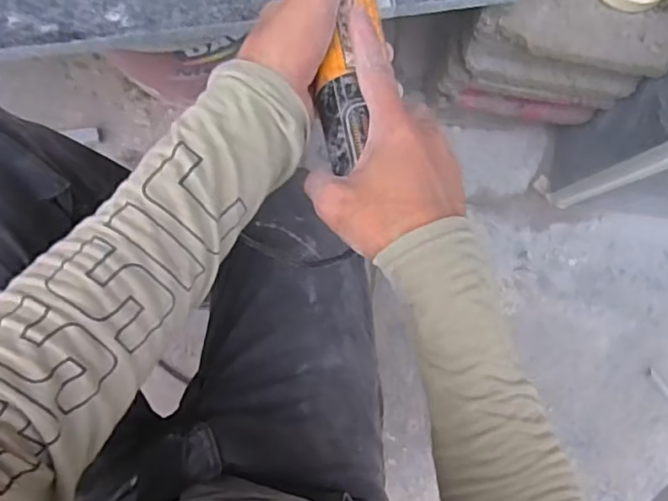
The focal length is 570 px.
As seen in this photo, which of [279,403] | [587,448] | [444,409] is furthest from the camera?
[587,448]

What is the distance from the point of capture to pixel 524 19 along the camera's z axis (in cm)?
55.6

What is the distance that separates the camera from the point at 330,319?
20.72 inches

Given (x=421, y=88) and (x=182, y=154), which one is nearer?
(x=182, y=154)

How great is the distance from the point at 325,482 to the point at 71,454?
0.23 metres

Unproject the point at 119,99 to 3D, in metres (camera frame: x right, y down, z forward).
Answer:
(-0.297, -0.206, 0.864)

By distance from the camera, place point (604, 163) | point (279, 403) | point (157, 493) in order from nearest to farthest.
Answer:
point (157, 493), point (279, 403), point (604, 163)

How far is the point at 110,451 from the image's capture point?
41.8cm

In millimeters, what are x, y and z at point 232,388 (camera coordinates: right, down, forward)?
(-86, 120, 486)

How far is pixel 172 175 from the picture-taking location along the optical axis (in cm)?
34.1

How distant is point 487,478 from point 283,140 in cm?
24.3

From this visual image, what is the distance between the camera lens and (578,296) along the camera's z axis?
834 mm

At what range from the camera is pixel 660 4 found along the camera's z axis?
1.824 ft

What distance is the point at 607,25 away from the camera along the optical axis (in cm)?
55.2

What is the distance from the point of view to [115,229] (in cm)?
32.6

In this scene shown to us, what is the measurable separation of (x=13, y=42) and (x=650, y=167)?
592 mm

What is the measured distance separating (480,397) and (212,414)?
0.773 feet

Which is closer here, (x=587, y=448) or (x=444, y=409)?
(x=444, y=409)

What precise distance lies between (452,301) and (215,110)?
178 mm

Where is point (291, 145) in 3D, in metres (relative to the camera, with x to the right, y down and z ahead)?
(-0.025, -0.065, 0.380)

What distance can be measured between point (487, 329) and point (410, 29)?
2.018 ft

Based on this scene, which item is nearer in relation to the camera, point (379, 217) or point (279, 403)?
point (379, 217)

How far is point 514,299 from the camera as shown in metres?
0.84
